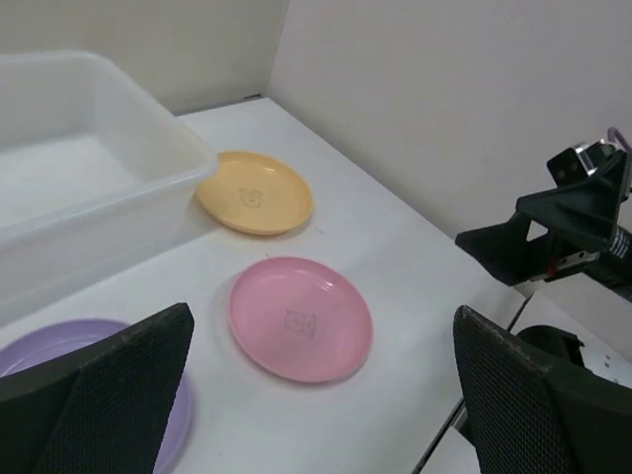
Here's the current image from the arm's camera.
toward the yellow plate located at x=254, y=193, the camera-relative depth direction for the purple plate located at x=53, y=342: farther
If the pink dish located at x=300, y=320 were picked up and set down at the purple plate located at x=53, y=342, it would have traveled across the image to the left.
direction to move the yellow plate located at x=254, y=193 to reach the purple plate located at x=53, y=342, left or right: left
